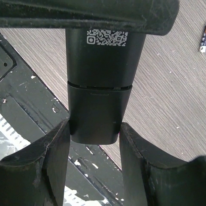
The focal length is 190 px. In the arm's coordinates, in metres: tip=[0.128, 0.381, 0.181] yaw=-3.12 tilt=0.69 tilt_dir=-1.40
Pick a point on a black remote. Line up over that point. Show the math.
Black remote: at (100, 68)
Where the gripper would land: (94, 124)
Offset right in the picture ≈ 0.009 m
Offset up in the picture ≈ 0.044 m
Picture right, in the arm's axes = (cos(yaw), sin(yaw)) = (cos(-3.12), sin(-3.12)) = (-1.000, -0.022)
Picture up, in the arm's axes = (-sin(yaw), cos(yaw)) = (0.022, -1.000)
Move = offset right * picture right + offset up * picture up = 0.009 * (-1.000, -0.022) + 0.044 * (0.022, -1.000) = (-0.008, -0.044) m
Goal = tip + move = (0.128, 0.381) + (-0.008, -0.044) = (0.120, 0.337) m
Length of the move = sqrt((-0.008)^2 + (-0.044)^2) = 0.045 m
Lined up to begin with (within 0.02 m)? 0.045 >= 0.02, so no
